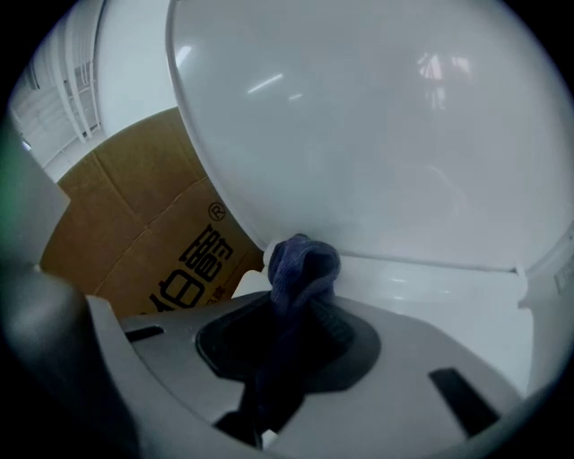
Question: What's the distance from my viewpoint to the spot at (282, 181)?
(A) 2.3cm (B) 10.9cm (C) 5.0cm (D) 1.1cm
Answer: B

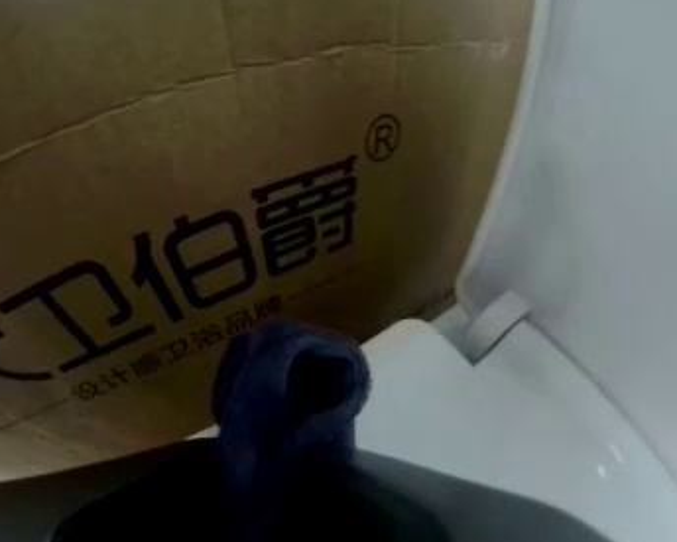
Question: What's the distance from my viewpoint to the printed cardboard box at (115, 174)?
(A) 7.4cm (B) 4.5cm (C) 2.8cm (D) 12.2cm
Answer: D

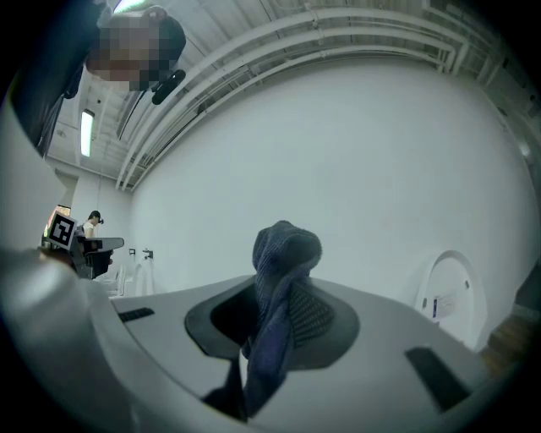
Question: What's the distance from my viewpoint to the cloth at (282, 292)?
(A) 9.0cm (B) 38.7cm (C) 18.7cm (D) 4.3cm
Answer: A

